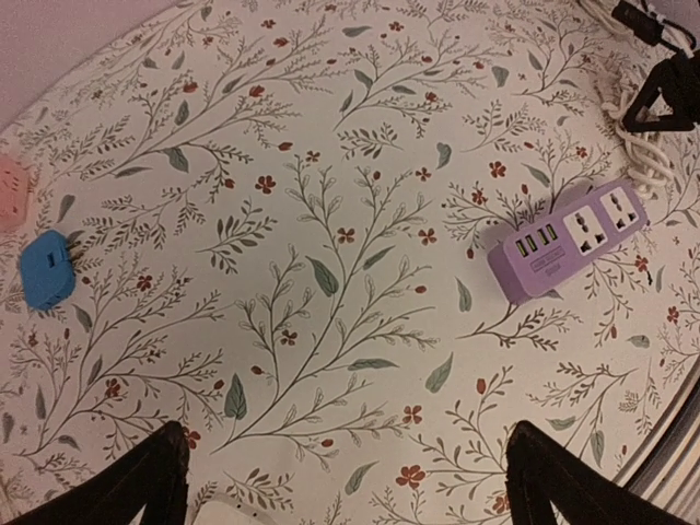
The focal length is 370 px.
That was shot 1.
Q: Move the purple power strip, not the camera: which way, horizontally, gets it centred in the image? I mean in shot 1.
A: left
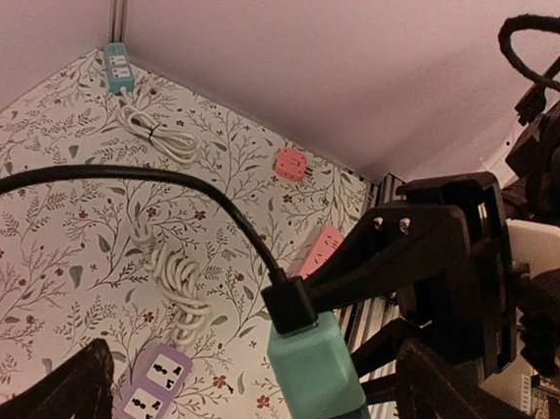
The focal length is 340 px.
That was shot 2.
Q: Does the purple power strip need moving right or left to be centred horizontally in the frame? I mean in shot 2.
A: right
